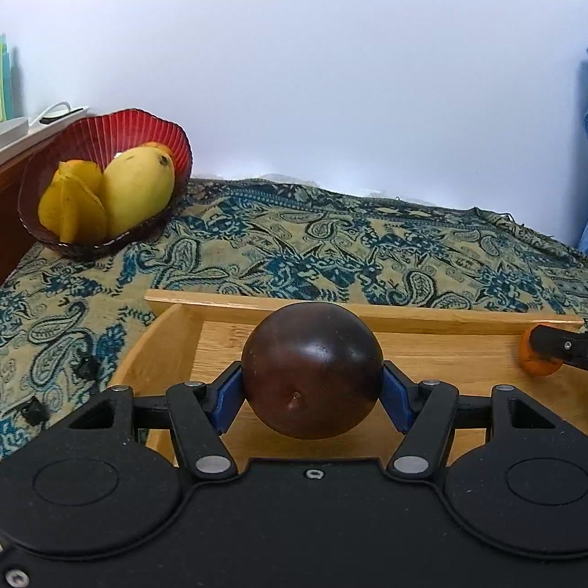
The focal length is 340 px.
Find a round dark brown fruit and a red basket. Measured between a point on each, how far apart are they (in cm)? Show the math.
Round dark brown fruit: pixel (311, 360), depth ≈ 12.1 cm
Red basket: pixel (95, 139), depth ≈ 35.0 cm
Gap in the image plane ≈ 36.4 cm
Depth gap = 35.0 - 12.1 = 22.9 cm
Straight-line distance = √(gap in the image plane² + depth gap²) = √(36.4² + 22.9²) = 43.0 cm
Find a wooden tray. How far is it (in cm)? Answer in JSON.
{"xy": [198, 334], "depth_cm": 21.6}
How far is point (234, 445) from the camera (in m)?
0.16
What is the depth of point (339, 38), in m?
0.40
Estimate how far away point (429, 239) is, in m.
0.38
